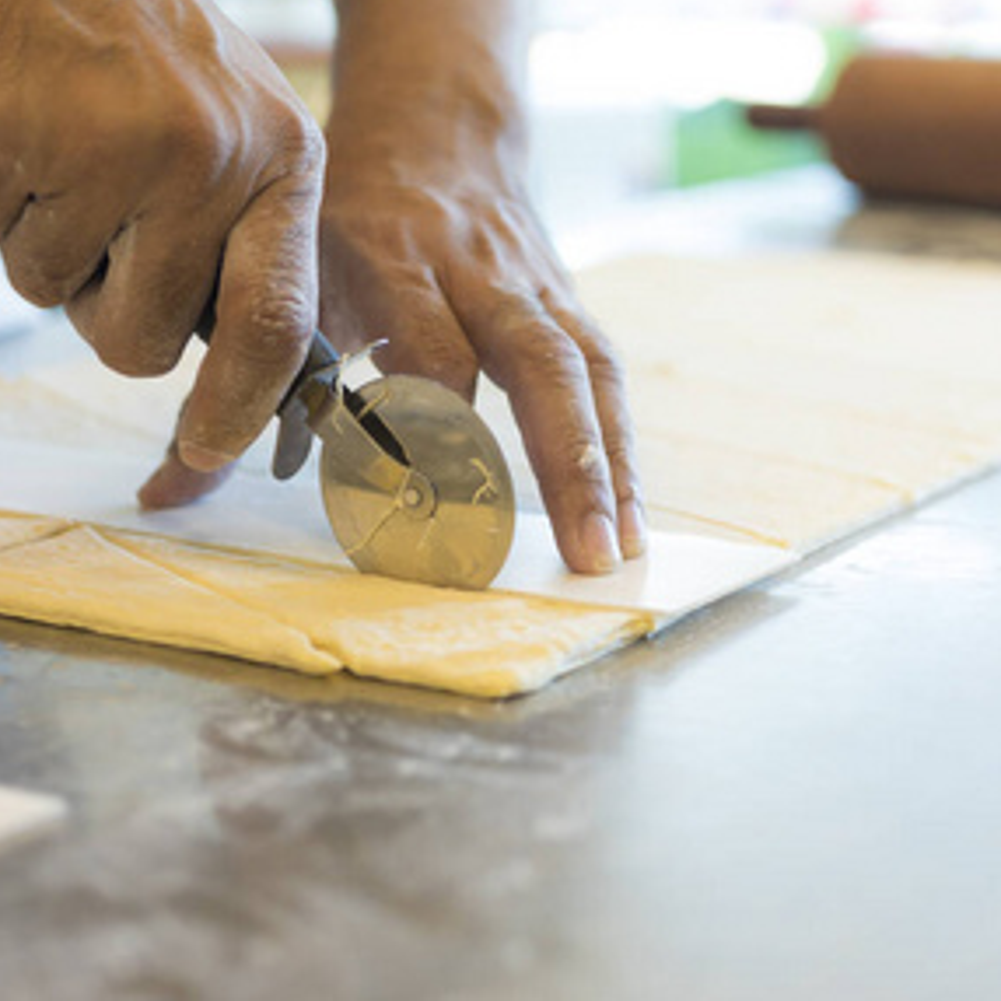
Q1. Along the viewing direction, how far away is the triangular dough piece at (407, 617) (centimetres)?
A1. 85.9

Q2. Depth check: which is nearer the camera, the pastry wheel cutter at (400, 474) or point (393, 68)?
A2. pastry wheel cutter at (400, 474)

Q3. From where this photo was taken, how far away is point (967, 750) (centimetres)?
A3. 78.5

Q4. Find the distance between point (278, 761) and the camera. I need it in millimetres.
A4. 767

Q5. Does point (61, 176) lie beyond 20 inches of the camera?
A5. yes

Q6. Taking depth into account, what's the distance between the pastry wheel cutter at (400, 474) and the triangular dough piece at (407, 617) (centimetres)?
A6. 5.1

